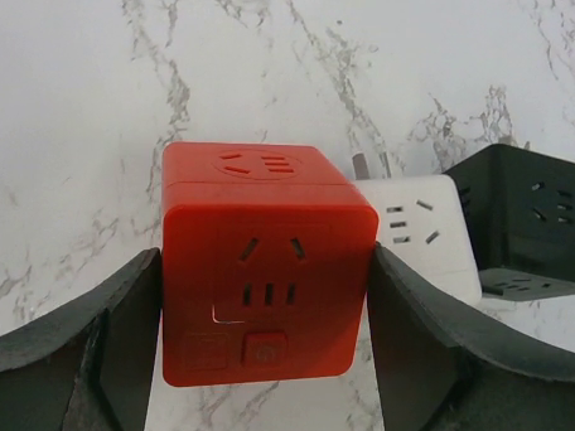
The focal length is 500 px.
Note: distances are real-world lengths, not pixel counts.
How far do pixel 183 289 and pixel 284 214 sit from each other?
0.03 m

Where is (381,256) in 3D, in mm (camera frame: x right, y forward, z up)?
(26, 138, -11)

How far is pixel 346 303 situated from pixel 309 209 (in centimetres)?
3.2

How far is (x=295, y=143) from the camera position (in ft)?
0.86

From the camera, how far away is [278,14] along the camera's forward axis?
28.0cm

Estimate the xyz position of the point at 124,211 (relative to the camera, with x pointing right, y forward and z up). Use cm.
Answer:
(-7.6, 22.7, 0.2)

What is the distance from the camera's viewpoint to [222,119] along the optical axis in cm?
25.3

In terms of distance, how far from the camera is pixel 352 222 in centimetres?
13.4

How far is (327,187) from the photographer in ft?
0.47

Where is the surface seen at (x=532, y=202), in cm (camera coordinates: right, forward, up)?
(10.8, 22.1, 0.6)

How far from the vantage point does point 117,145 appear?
234 millimetres

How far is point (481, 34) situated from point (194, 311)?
280mm

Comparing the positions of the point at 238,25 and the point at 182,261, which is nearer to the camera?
the point at 182,261

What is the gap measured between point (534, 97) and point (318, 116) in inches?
5.99

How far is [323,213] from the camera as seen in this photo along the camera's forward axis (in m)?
0.13

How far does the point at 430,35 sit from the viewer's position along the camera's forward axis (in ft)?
1.01

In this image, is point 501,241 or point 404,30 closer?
point 501,241

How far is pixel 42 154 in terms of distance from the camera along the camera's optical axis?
22.3cm

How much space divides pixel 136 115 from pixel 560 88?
0.893ft

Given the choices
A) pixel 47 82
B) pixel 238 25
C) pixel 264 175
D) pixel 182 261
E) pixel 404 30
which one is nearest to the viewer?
pixel 182 261

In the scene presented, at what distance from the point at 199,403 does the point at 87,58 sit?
0.17 metres

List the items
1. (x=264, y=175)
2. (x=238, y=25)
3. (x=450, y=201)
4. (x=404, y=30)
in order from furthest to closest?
(x=404, y=30) → (x=238, y=25) → (x=450, y=201) → (x=264, y=175)

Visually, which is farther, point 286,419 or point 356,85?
point 356,85
